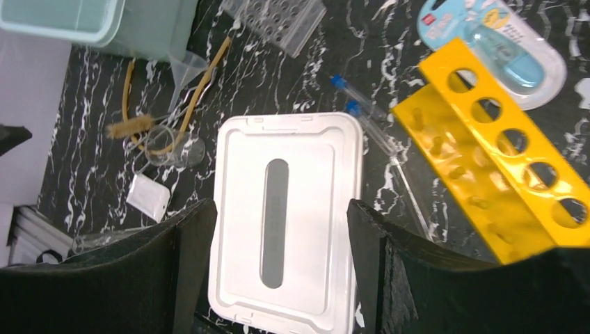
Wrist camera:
> Estimate how far from the lens the white lid at pixel (289, 168) is. Answer in metres. Roughly is fine. Tell me briefly.
Close to 0.40 m.
> how far do I still have to push forward to be even with the yellow tube rack at pixel (523, 222)
Answer in metres. Roughly is fine. Tell me briefly.
Close to 0.06 m.
> Where is the yellow tube rack at pixel (523, 222) left-right relative to the gripper fingers, and how far in metres? Roughly is fine. Tell me briefly.
About 0.23 m right.
